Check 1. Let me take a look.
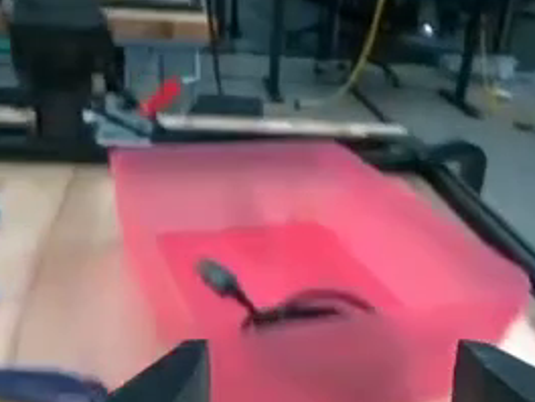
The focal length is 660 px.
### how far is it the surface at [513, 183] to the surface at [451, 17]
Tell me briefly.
About 228.7 centimeters.

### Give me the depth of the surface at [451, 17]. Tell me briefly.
Estimated at 512.1 centimeters.

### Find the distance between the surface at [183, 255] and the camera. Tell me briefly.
About 49.4 centimeters from the camera.

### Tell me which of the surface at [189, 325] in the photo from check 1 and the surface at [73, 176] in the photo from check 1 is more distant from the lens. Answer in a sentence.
The surface at [73, 176] in the photo from check 1, it's more distant.

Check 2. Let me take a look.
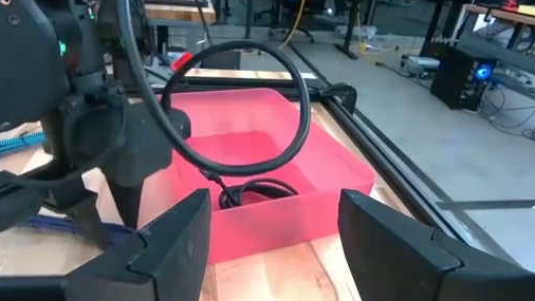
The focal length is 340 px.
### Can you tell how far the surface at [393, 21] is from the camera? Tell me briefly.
The depth is 499.4 centimeters.

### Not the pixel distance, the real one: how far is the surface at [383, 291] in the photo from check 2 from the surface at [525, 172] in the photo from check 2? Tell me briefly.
Approximately 269.7 centimeters.

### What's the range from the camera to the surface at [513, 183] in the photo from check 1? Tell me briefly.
Maybe 324.2 centimeters.

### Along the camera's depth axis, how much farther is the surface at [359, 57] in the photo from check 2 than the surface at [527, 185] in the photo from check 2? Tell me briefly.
Estimated 242.2 centimeters.

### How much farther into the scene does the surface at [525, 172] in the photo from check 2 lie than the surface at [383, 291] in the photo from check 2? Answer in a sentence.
The surface at [525, 172] in the photo from check 2 is farther by 217.1 centimeters.

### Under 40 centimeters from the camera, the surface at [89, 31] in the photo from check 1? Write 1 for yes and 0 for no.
0

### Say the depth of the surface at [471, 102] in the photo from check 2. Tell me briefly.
317.2 centimeters, roughly.

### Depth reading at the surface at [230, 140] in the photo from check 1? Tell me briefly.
Close to 72.5 centimeters.

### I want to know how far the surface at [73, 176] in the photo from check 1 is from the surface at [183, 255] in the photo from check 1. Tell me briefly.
Estimated: 18.4 centimeters.

